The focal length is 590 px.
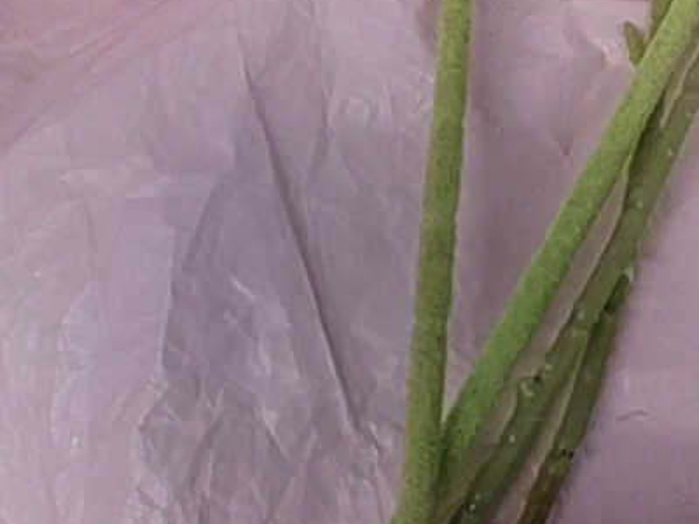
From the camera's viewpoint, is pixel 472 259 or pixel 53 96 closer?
pixel 472 259

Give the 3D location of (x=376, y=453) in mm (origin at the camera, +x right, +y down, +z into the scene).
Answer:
(5, 36, 108)

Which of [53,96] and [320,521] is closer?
[320,521]

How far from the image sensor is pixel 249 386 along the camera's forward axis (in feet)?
0.37

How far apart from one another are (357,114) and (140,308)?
2.27 inches

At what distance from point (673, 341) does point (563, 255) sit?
0.03 m

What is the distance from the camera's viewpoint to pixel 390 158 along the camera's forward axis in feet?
0.38

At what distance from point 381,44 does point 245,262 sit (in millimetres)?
52

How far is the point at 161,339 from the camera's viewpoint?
0.365 ft

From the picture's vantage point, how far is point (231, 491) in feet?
0.36

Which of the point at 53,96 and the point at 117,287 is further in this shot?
the point at 53,96

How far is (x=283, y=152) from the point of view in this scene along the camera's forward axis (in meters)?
0.12

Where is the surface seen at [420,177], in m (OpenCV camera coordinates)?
(0.014, -0.017, 0.115)

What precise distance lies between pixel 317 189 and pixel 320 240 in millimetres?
10

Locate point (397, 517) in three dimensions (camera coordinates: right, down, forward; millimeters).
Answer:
(8, 42, 91)

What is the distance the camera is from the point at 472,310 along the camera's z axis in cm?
10.7

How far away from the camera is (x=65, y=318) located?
117 millimetres

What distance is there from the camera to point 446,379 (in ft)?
0.34

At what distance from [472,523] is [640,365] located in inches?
1.61

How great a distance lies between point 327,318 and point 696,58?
9.1cm

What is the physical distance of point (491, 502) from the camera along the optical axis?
0.10 metres
